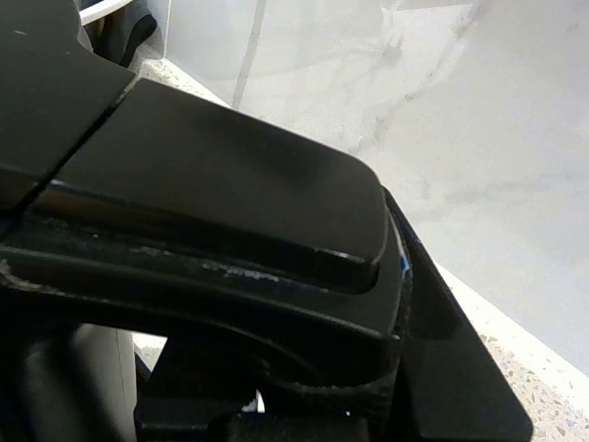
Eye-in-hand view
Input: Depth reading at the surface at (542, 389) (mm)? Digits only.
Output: 263
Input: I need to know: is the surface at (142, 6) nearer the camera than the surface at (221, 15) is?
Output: No.
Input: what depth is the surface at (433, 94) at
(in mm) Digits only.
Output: 259
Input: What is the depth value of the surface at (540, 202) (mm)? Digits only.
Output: 243
